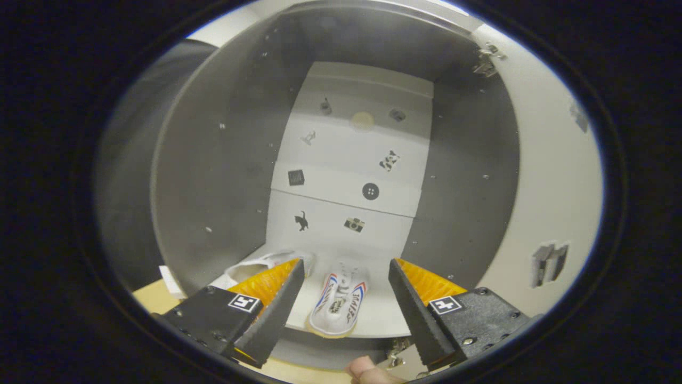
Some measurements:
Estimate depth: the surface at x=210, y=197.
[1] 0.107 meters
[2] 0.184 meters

2

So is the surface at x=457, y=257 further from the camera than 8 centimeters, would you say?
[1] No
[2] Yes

2

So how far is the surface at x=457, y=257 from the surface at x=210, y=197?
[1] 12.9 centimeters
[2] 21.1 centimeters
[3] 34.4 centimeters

3

